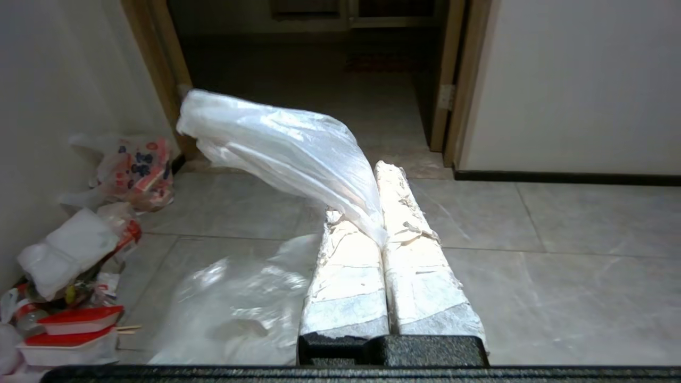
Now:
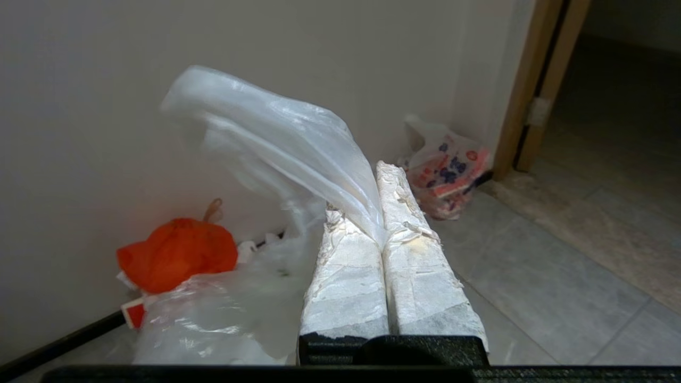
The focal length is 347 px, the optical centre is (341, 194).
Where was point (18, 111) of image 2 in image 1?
out of view
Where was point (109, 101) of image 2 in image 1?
out of view
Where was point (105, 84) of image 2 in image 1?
out of view
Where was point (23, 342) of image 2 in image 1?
out of view
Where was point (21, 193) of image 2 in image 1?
out of view
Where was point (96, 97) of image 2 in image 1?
out of view
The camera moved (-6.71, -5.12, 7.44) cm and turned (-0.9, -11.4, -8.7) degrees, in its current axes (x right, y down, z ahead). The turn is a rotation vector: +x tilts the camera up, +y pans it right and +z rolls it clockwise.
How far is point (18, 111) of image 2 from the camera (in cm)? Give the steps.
In image 1: out of view, so can't triangulate
Estimated depth ≈ 59.7 cm
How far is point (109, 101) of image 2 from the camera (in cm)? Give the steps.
In image 1: out of view, so can't triangulate
Estimated depth ≈ 66.1 cm
